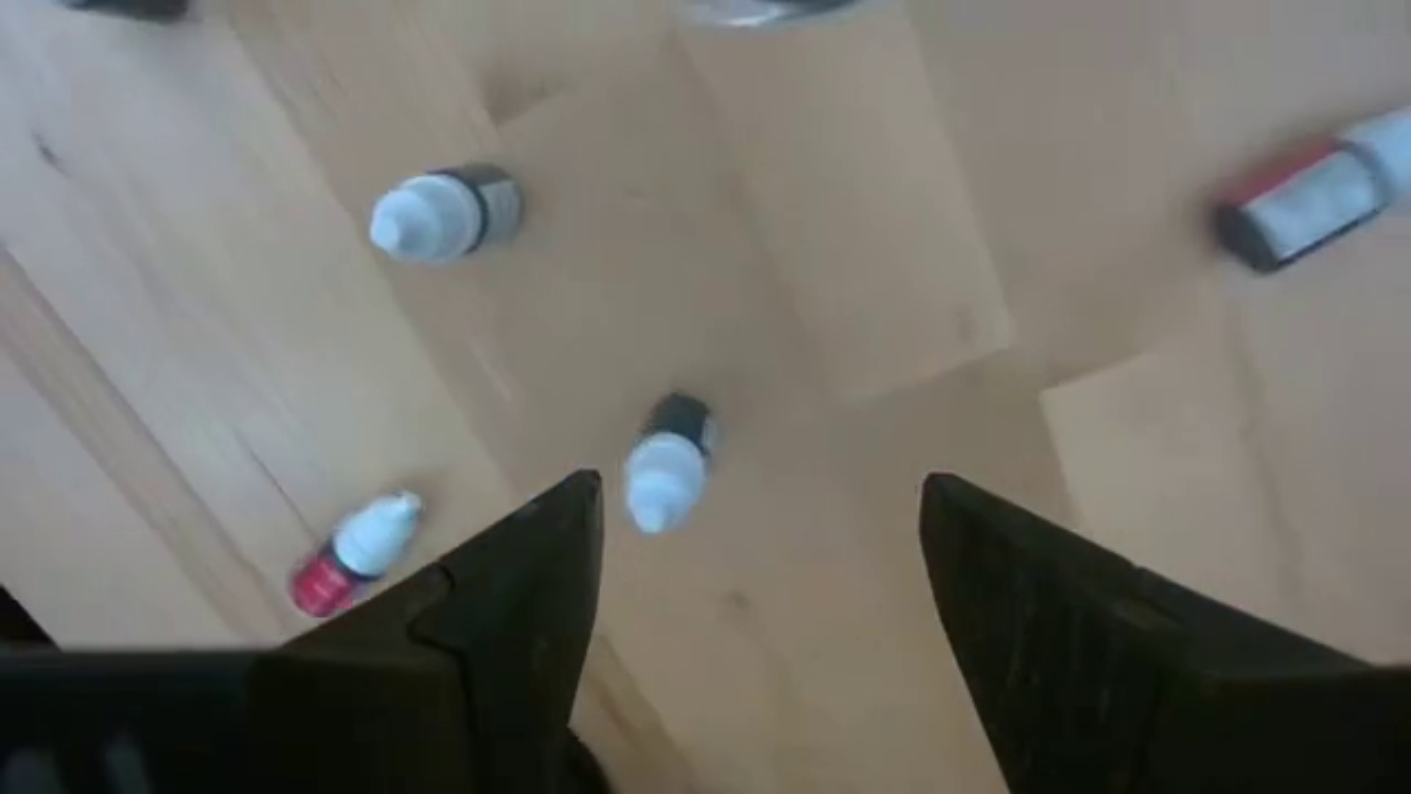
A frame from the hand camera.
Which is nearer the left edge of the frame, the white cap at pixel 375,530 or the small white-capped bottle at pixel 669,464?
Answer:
the white cap
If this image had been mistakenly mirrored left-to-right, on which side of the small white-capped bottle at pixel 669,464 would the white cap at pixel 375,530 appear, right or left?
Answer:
right
